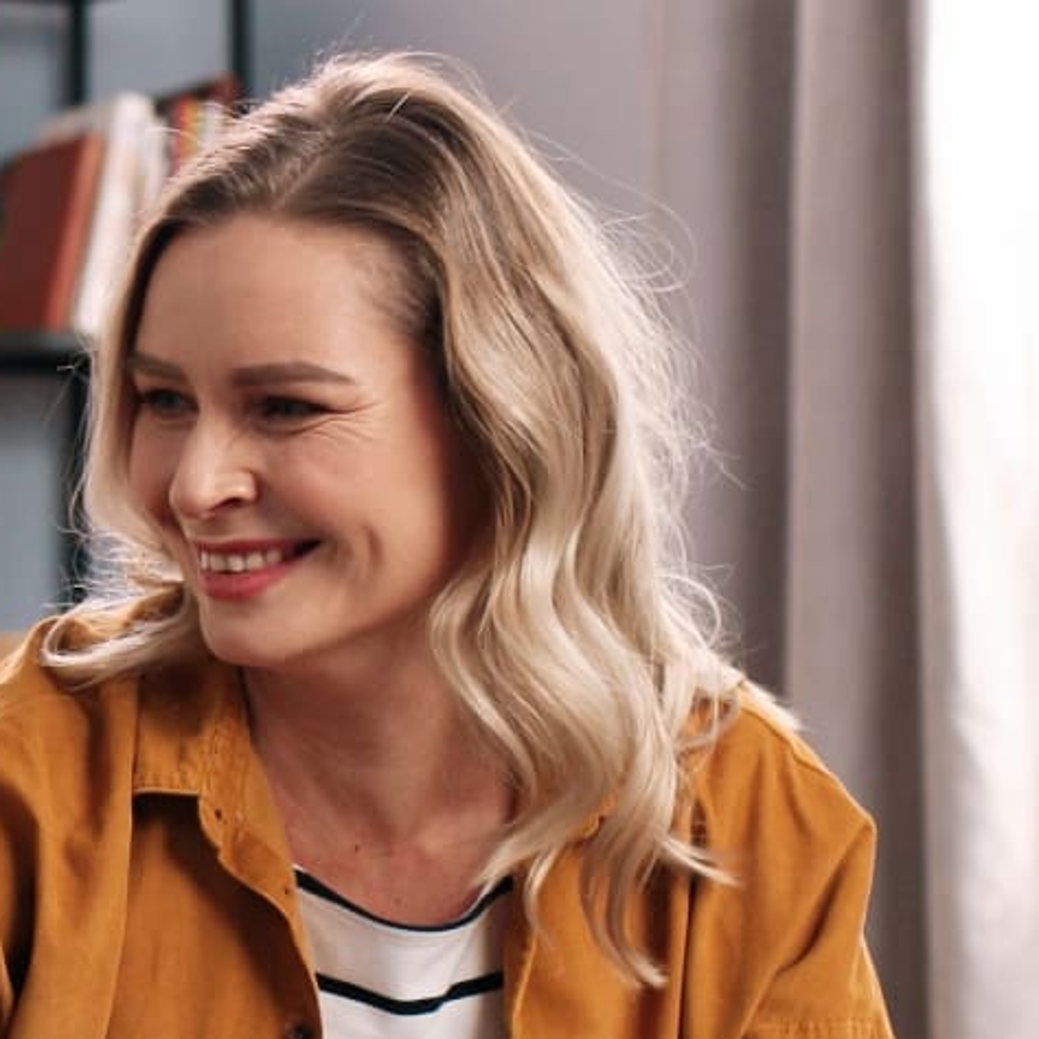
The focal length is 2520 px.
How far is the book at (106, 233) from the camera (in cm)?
351.2
